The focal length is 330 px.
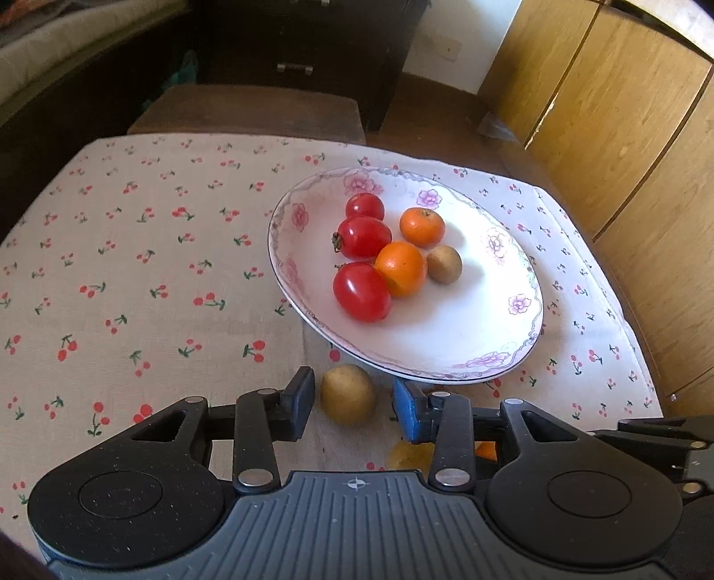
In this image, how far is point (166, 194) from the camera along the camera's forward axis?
227 millimetres

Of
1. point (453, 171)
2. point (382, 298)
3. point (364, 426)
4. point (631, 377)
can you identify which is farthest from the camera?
point (453, 171)

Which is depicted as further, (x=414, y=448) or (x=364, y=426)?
(x=364, y=426)

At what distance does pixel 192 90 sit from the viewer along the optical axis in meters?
0.349

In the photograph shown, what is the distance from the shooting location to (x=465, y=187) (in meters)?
0.334

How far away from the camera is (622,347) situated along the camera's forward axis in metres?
0.246

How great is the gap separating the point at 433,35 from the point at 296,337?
1295 millimetres

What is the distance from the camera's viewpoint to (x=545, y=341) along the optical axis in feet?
0.748

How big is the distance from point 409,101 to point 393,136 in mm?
370

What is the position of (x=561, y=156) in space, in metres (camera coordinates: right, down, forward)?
(0.580, -0.415, 0.751)

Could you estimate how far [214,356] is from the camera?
16.4cm

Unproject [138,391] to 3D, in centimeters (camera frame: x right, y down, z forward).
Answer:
(-11.1, 4.5, 14.0)

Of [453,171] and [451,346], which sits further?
[453,171]

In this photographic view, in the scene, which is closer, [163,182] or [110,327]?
[110,327]

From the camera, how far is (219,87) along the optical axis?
0.367 metres

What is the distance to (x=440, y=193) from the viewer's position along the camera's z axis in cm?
26.3

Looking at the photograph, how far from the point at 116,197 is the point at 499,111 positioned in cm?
123.8

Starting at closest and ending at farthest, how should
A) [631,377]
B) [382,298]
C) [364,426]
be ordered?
1. [364,426]
2. [382,298]
3. [631,377]

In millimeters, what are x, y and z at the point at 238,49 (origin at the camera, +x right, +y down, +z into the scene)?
(-294, -629, 616)

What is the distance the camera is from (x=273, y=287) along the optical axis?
7.96 inches

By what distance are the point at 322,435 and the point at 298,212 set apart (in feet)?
0.452

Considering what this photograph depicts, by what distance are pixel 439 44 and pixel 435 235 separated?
47.17 inches

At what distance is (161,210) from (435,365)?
22.0cm
